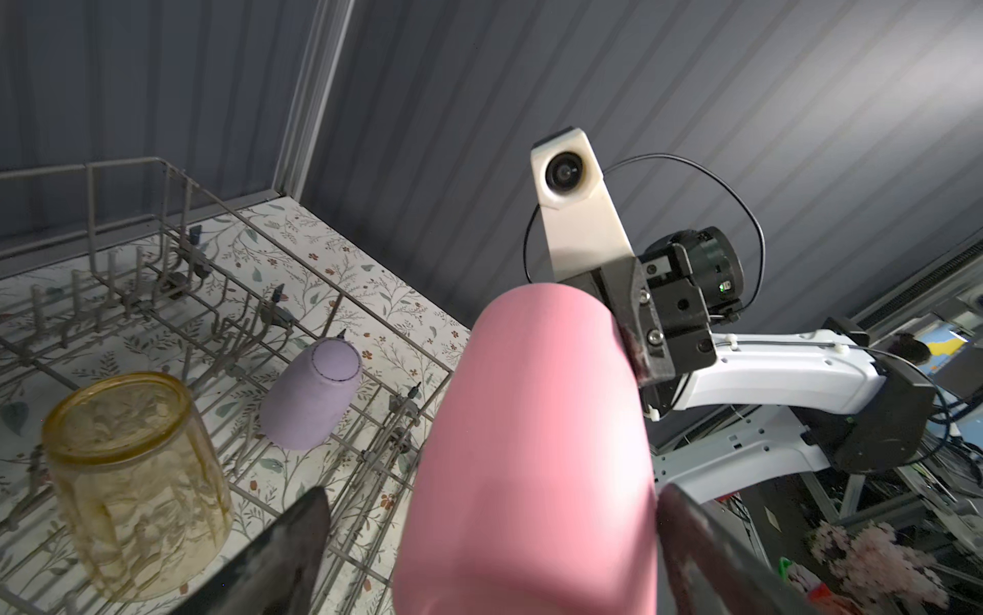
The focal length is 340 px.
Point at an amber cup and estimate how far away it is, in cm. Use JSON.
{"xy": [134, 480], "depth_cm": 19.0}
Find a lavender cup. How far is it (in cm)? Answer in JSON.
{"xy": [319, 393], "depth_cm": 31.7}
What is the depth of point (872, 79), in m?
0.464
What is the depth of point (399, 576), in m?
0.081
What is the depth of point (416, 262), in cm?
74.9
